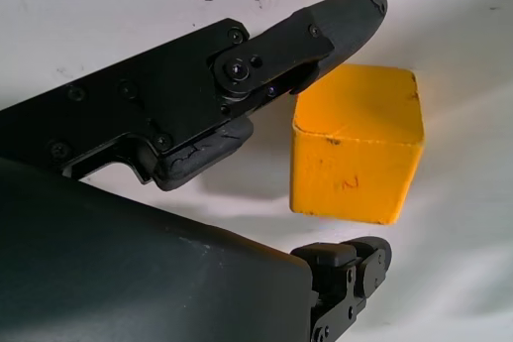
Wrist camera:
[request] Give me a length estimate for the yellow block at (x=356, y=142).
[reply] It measures roughly 0.06 m.
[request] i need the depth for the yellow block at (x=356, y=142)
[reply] 0.14 m or so.
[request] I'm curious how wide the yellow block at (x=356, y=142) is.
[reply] I'd say 0.05 m.
